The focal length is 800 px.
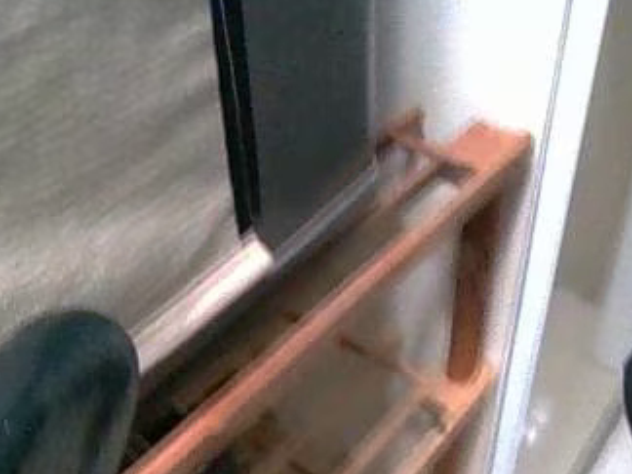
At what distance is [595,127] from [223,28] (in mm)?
274

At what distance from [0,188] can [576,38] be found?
311 millimetres

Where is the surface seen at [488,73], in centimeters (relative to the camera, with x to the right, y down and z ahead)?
(9.7, -9.1, 45.0)

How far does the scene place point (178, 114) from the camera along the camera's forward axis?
245mm

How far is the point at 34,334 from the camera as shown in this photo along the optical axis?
0.09 metres

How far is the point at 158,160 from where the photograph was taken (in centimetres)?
24.3

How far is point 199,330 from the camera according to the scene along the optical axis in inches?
11.30

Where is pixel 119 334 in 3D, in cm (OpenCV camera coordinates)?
(-2.4, 1.2, 9.6)

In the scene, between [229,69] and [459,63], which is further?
[459,63]

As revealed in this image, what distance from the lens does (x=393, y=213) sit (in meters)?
0.40

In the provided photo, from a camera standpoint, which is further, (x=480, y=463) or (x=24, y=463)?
(x=480, y=463)

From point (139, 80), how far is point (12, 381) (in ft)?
0.54

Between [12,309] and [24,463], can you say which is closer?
[24,463]

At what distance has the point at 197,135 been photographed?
255 millimetres

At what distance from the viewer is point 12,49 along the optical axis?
0.621 feet

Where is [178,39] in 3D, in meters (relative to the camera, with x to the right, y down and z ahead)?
(-0.040, -0.057, 0.235)

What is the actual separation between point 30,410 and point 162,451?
9.28 inches

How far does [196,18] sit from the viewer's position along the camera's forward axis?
238mm

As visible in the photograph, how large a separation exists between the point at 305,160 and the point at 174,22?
0.307 feet

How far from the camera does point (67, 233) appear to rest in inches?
8.68

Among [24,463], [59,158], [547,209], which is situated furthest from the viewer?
[547,209]

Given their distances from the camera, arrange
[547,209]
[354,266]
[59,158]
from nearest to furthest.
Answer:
[59,158] < [354,266] < [547,209]

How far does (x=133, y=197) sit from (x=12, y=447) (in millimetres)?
177
